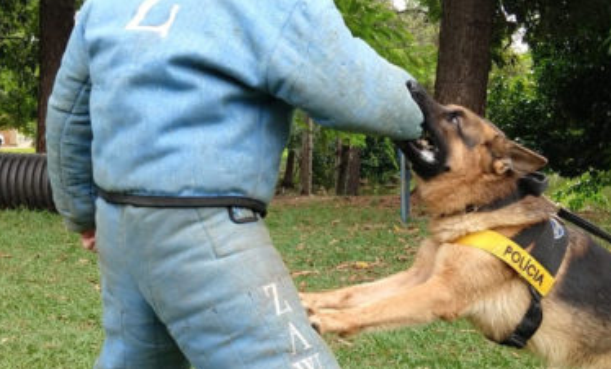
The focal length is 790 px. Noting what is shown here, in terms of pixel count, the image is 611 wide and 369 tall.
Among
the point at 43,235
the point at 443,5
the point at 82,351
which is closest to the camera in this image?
the point at 82,351

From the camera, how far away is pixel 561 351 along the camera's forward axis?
132 inches

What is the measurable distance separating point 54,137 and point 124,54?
56 cm

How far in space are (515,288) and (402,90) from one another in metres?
1.14

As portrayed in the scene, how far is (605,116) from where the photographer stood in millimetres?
18041

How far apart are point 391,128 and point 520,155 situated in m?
0.97

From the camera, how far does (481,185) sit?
3348 millimetres

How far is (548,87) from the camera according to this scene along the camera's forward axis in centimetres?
1875

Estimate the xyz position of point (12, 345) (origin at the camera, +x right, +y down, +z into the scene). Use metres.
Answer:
(-2.01, 1.10, 5.40)

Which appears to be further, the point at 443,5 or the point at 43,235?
the point at 443,5

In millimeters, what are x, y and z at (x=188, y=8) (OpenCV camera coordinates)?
(-347, -520, 2408)

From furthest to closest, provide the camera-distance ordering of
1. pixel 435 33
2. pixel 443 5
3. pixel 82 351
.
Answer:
1. pixel 435 33
2. pixel 443 5
3. pixel 82 351

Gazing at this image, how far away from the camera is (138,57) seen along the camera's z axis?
242cm

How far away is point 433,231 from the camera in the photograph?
3378mm

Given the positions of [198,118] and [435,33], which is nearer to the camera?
[198,118]

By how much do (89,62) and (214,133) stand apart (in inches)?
21.8

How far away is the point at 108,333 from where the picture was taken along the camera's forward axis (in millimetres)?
2843

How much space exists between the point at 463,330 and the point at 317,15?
172 inches

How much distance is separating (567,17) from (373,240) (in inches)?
245

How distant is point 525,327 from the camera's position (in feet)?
10.7

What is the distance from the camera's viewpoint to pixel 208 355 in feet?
7.90

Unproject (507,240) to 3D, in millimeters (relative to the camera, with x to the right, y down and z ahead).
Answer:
(819, 230, 3193)

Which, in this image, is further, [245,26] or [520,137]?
[520,137]
